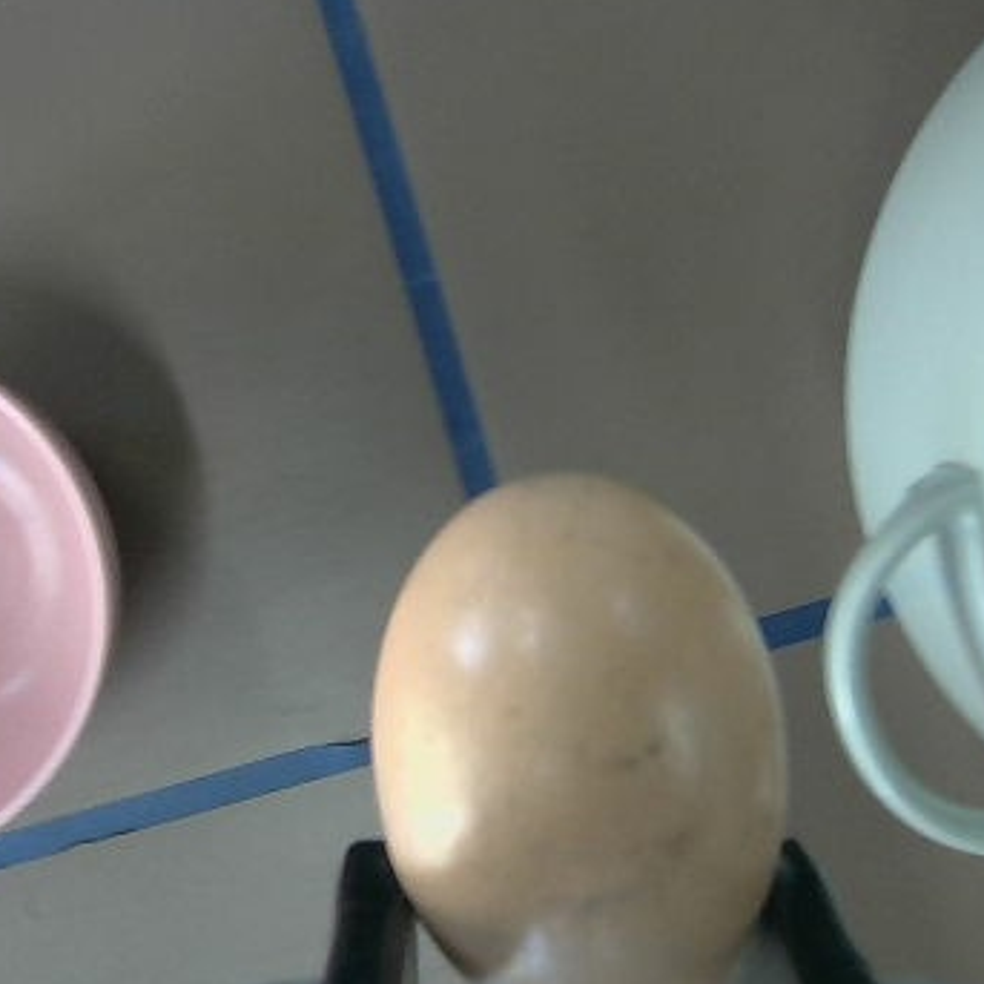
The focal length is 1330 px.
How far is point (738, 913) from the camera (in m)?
0.14
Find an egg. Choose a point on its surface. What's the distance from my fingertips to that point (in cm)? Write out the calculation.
Where the fingertips would meet: pixel (575, 923), depth ~ 16.0 cm
Egg: pixel (575, 715), depth ~ 13.0 cm
Ahead = object depth - fingertip depth = 13.0 - 16.0 = -3.0 cm
Right of the fingertips ~ -0.2 cm
Down from the fingertips ~ -3.1 cm
Distance = sqrt(ahead**2 + right**2 + down**2) = sqrt((-3.0)**2 + (-0.2)**2 + (-3.1)**2) = 4.3 cm
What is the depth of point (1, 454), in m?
0.36
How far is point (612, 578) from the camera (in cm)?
13.6
